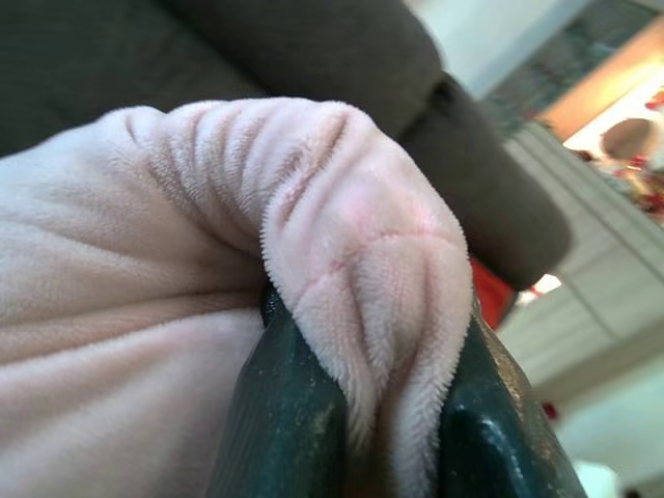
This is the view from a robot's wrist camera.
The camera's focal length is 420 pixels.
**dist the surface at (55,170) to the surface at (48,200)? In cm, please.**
roughly 0.8 centimeters

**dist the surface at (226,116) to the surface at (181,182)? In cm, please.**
roughly 1.7 centimeters

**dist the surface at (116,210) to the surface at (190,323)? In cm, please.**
roughly 2.9 centimeters

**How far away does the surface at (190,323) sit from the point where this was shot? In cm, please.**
roughly 9.1 centimeters

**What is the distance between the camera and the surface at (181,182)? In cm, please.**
roughly 9.1 centimeters

